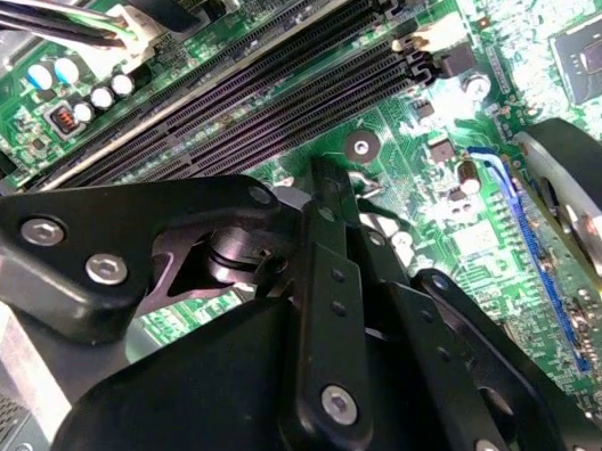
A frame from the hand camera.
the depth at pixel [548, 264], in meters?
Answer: Around 0.134 m
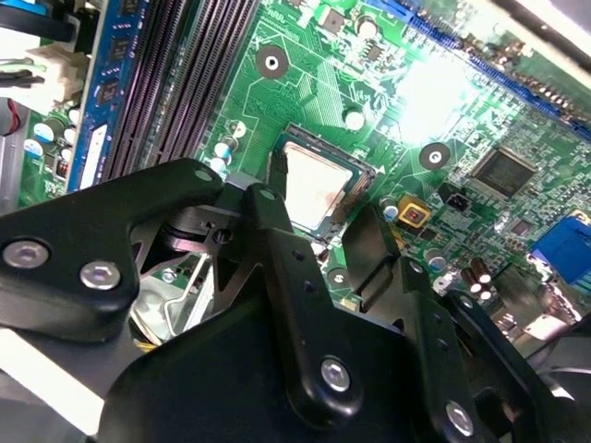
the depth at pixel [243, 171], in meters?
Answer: Around 0.159 m
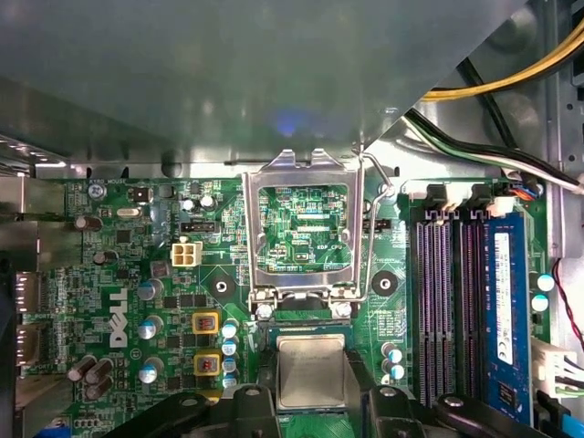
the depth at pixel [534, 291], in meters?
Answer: Around 0.166 m
